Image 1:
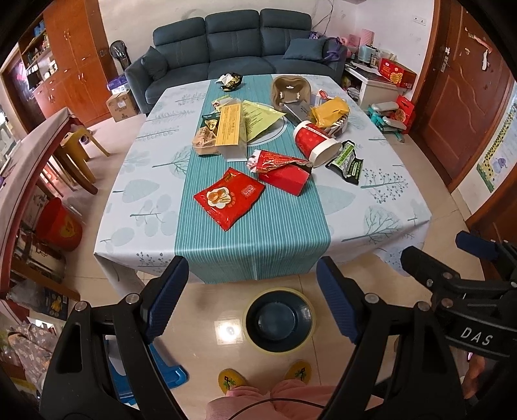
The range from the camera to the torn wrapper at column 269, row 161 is 354 millimetres.
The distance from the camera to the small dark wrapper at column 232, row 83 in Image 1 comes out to 641 millimetres.
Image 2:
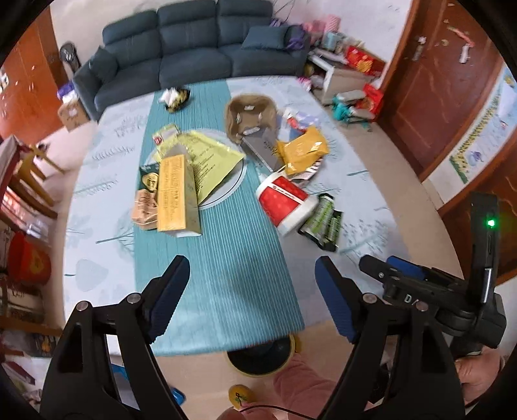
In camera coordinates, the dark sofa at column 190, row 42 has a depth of 1637 millimetres.
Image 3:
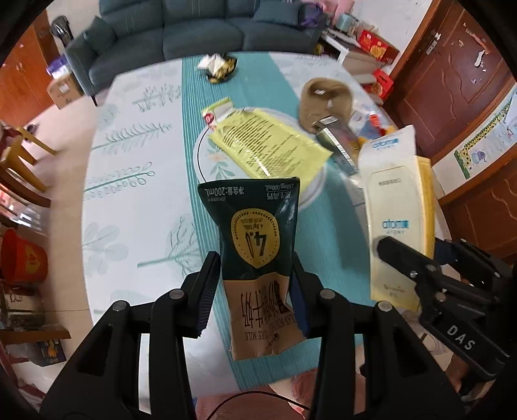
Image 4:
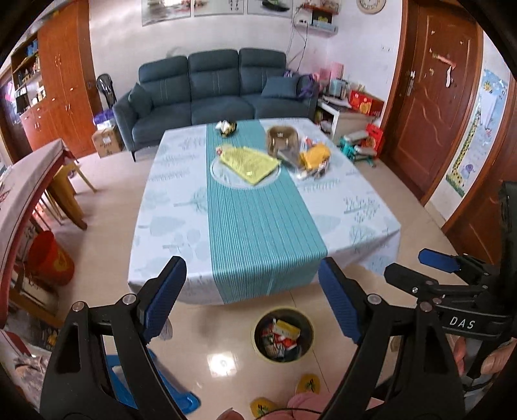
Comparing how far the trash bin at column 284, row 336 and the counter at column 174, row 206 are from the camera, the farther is the trash bin.
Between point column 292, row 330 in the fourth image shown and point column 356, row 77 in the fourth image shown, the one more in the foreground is point column 292, row 330 in the fourth image shown.
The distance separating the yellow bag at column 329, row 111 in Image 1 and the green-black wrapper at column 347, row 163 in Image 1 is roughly 150 millimetres.
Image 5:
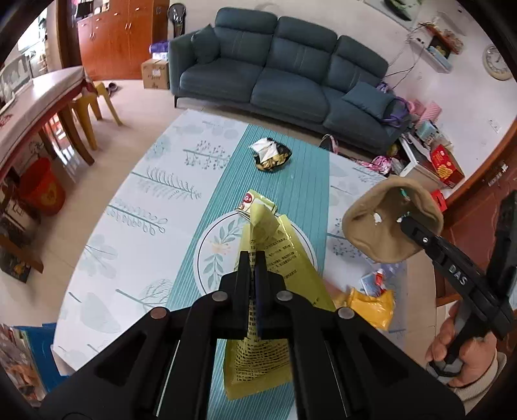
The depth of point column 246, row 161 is 499 millimetres.
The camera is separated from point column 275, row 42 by 1661 millimetres.
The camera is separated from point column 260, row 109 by 1661 millimetres.
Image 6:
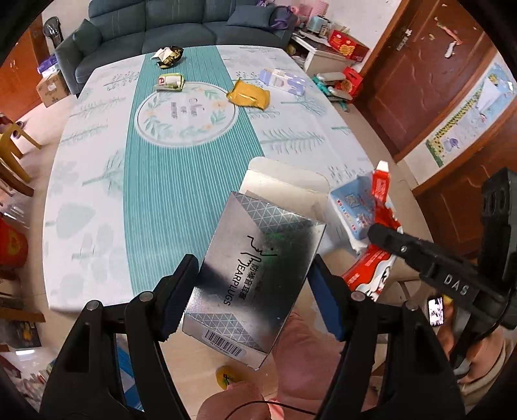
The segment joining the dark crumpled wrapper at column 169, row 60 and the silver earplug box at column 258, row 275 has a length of 632 millimetres.
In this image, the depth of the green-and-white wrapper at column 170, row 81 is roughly 400 millimetres.
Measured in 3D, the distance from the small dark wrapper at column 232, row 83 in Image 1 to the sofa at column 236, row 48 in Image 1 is 2012 millimetres.
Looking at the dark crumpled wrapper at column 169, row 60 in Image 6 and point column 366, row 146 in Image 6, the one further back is point column 366, row 146 in Image 6.
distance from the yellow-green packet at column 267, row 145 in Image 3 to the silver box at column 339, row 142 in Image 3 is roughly 139 millimetres
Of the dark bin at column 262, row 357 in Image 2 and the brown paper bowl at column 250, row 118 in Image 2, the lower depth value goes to the brown paper bowl.
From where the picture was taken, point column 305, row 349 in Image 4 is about 723 millimetres away.
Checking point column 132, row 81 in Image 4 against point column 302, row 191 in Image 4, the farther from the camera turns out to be point column 132, row 81 in Image 4.
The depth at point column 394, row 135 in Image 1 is 1817 millimetres.
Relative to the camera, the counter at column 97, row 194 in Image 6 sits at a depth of 274 millimetres.
